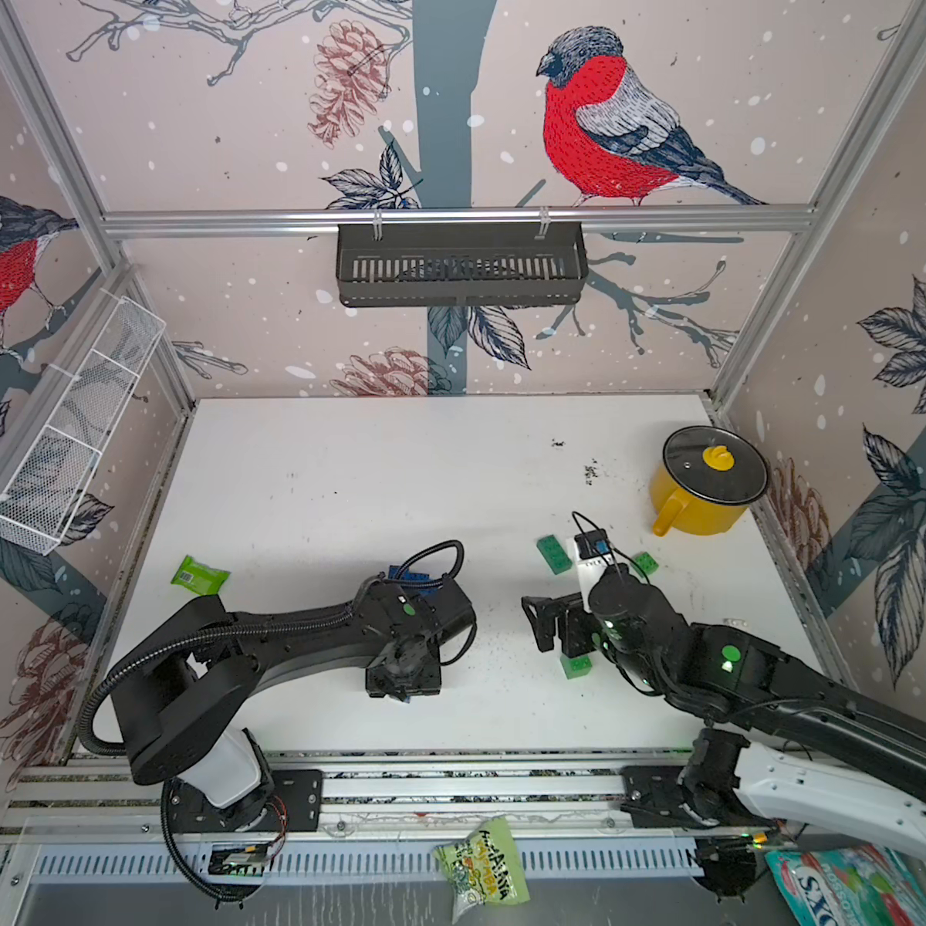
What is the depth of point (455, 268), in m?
1.063
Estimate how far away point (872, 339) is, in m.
0.811
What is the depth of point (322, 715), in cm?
82.4
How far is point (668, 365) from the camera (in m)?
1.206
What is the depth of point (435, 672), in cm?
75.6
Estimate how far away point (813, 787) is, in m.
0.576
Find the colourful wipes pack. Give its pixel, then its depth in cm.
(873, 879), 66.7 cm
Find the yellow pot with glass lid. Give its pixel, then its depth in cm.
(707, 478), 95.8 cm
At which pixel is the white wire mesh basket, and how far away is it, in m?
(45, 492), 0.812 m
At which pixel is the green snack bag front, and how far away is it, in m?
(480, 870), 0.689 m
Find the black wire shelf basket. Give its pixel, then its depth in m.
(380, 265), 0.954 m
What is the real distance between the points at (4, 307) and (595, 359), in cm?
103.7
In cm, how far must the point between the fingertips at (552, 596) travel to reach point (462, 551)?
13.9
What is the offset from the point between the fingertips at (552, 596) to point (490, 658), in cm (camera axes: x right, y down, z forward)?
-7.2, 12.6, 10.8
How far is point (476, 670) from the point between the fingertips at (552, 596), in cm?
19.5
